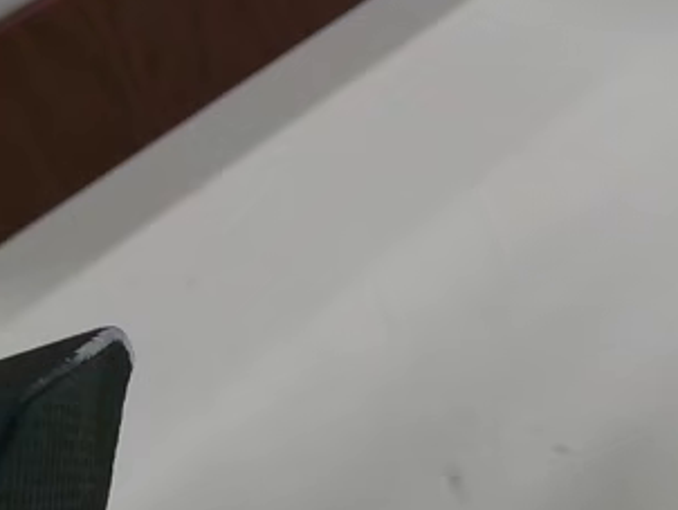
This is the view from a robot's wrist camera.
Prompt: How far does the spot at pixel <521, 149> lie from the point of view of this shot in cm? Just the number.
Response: 22.1

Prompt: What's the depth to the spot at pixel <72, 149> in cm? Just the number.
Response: 21.3

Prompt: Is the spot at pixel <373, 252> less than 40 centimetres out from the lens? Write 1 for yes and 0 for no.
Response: 1

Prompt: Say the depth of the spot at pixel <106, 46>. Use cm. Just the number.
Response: 20.2

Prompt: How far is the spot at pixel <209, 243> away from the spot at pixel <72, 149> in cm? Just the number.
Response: 4.0

